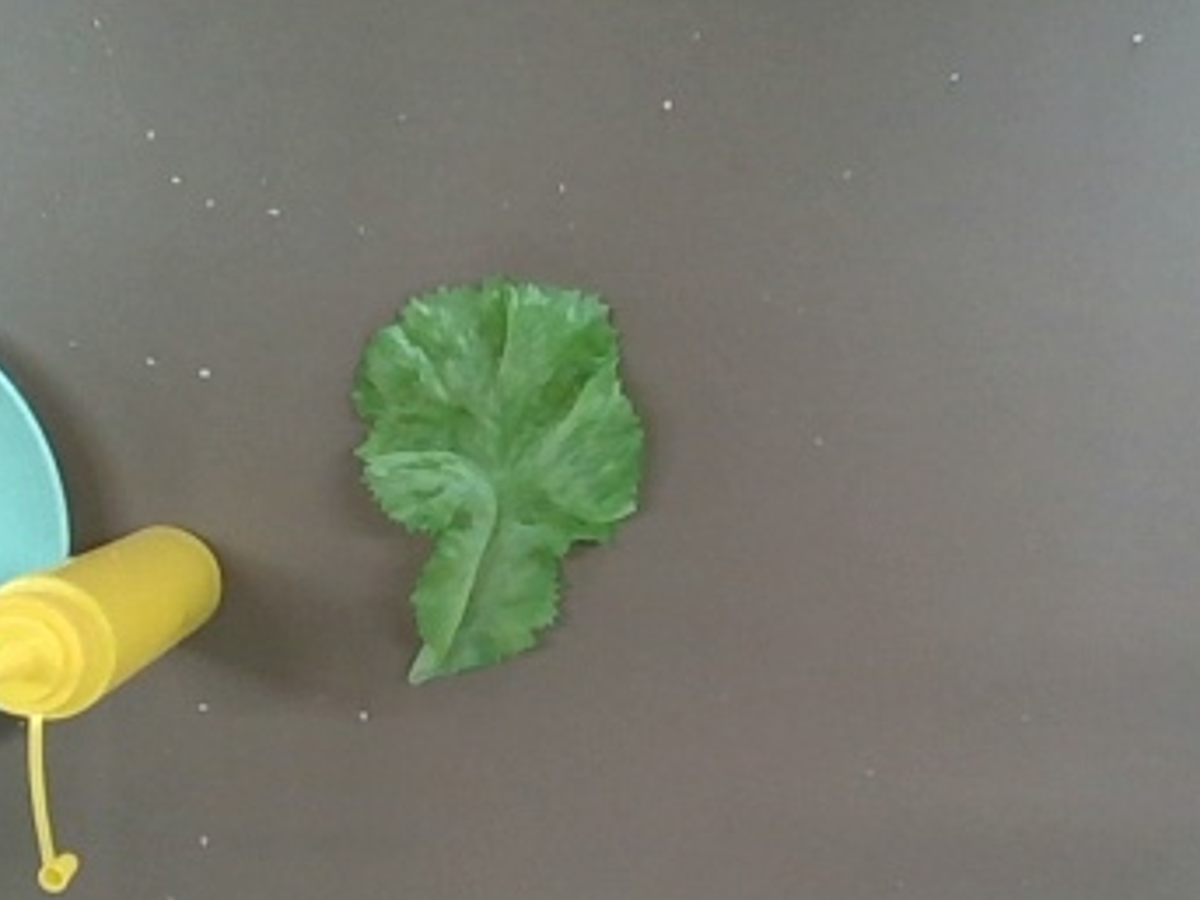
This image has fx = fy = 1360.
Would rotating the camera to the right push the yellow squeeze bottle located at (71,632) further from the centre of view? Yes.
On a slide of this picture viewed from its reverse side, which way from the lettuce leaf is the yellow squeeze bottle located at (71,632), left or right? Right.
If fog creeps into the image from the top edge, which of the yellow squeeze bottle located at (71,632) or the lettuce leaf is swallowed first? The lettuce leaf.
